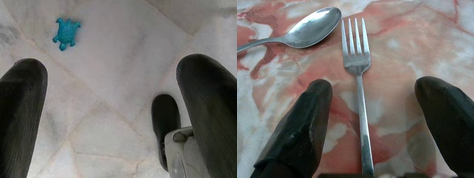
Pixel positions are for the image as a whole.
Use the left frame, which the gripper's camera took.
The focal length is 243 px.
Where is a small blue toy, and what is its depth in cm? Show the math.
Location: (67, 33)
Endpoints: (60, 49), (69, 19)
Size in pixels = sqrt((69 - 60)**2 + (49 - 19)**2) = 31 px
True size ~ 9.0 cm
Distance = focal length * true size / size in pixels = 243 * 9.0 / 31 = 70.5 cm
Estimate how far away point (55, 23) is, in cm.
70.3
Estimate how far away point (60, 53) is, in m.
0.693
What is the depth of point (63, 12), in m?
0.704
